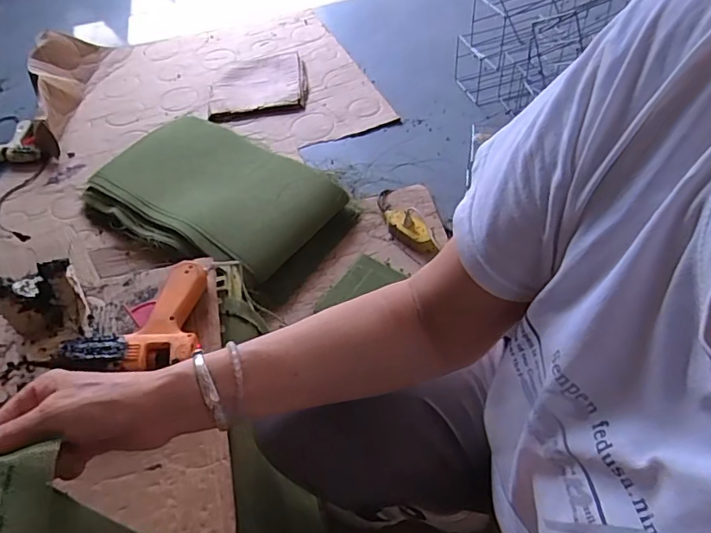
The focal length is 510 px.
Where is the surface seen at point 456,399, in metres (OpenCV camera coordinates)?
(0.098, 0.130, 0.500)

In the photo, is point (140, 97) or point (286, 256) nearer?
point (286, 256)

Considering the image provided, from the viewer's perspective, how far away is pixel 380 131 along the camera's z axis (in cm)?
138.1

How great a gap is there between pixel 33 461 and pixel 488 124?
4.147ft

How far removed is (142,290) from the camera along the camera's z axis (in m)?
0.689

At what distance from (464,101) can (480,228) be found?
46.80 inches

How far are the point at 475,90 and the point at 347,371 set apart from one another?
124.2cm

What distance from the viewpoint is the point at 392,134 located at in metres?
1.374

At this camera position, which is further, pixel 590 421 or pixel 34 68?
pixel 34 68

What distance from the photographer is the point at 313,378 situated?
0.383 metres

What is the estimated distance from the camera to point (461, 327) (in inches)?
15.32

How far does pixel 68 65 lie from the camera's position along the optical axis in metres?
1.596

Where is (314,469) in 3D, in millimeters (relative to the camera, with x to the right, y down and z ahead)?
(-37, 185, 466)

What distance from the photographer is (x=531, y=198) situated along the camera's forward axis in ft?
0.982

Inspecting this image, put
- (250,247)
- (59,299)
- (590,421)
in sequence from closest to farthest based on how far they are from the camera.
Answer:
(590,421) < (59,299) < (250,247)

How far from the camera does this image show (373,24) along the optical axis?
5.839 ft

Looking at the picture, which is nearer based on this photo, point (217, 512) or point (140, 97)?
point (217, 512)

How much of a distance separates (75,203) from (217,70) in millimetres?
623

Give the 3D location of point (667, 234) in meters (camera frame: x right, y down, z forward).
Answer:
(0.139, -0.014, 0.227)

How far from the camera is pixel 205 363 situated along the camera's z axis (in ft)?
1.193

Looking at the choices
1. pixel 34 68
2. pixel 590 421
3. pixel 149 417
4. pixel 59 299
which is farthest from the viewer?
pixel 34 68

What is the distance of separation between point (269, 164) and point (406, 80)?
577 millimetres

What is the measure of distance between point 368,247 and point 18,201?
3.022 feet
